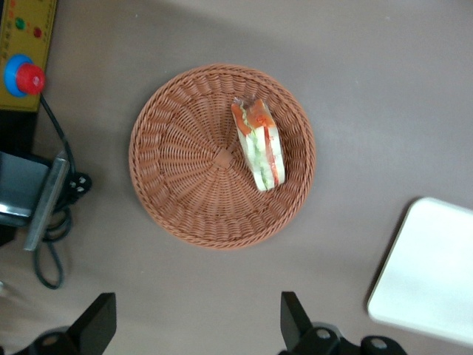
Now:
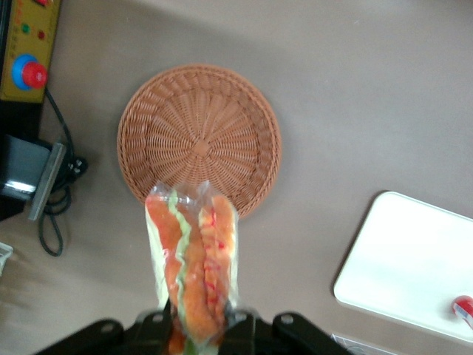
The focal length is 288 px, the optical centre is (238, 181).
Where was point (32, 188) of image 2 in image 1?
[28, 212]
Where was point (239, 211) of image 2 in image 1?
[269, 227]
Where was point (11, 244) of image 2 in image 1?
[1, 278]
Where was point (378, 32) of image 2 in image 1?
[410, 29]
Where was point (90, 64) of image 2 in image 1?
[93, 67]
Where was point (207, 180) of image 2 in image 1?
[230, 194]
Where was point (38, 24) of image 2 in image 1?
[34, 20]
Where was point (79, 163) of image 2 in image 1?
[82, 180]
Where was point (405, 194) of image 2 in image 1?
[440, 199]
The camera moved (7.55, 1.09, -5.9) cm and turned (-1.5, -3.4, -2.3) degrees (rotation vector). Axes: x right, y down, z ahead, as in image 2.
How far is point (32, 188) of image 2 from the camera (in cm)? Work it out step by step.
Same point in image 1: (28, 212)
Lens distortion: small
Without the rotation = (28, 212) rotated by (1.5, 3.4, 2.3) degrees = (53, 196)
Disparity in x = 53 − 32 = 21 px
Pixels from centre = 53 − 238 = -185 px
Depth = (focal length × move right − pixels from centre × move ahead) / disparity = (288 × 7.55 − (-185) × (-5.9)) / 21 = (2174.4 − 1091.5) / 21 = 1082.9 / 21 = 51.6 cm
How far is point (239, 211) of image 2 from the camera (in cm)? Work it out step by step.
Same point in image 1: (269, 227)
Lens distortion: small
Without the rotation = (269, 227) rotated by (1.5, 3.4, 2.3) degrees = (285, 221)
Disparity in x = 285 − 239 = 46 px
Pixels from centre = 285 − 238 = 47 px
Depth = (focal length × move right − pixels from centre × move ahead) / disparity = (288 × 7.55 − 47 × (-5.9)) / 46 = (2174.4 − (-277.3)) / 46 = 2451.7 / 46 = 53.3 cm
